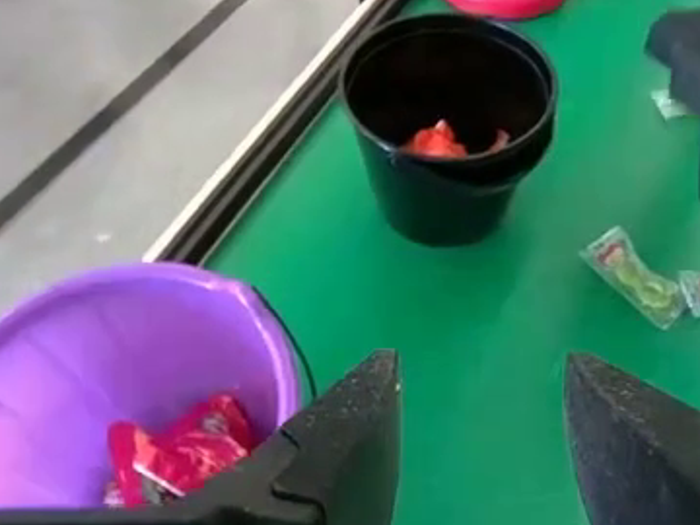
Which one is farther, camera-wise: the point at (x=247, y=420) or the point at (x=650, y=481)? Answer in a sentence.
Comparing how far the point at (x=247, y=420) and the point at (x=650, y=481) are from the camera, the farther is the point at (x=247, y=420).
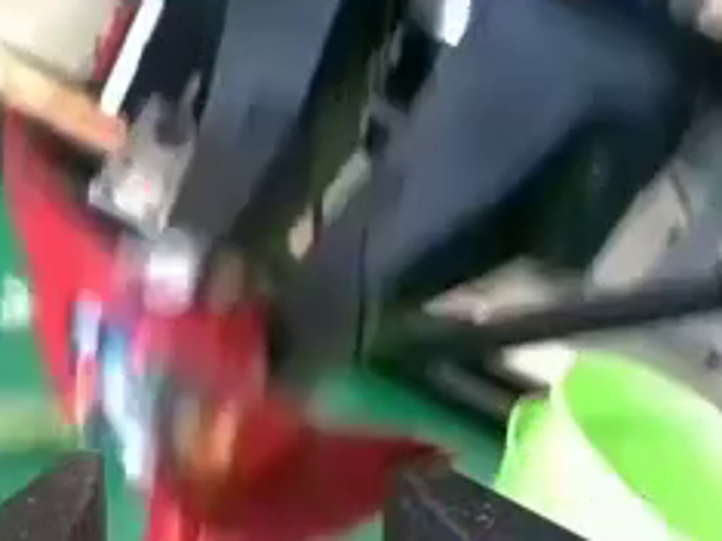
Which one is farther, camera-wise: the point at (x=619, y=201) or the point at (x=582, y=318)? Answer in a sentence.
Comparing how far the point at (x=619, y=201) and the point at (x=582, y=318) are from the camera, the farther is the point at (x=582, y=318).
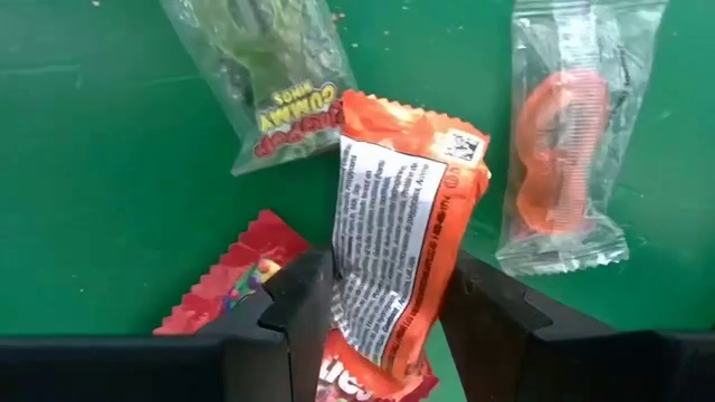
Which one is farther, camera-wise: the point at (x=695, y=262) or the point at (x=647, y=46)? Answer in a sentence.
Comparing how far the point at (x=695, y=262) and the point at (x=647, y=46) are from the camera, the farther is the point at (x=695, y=262).
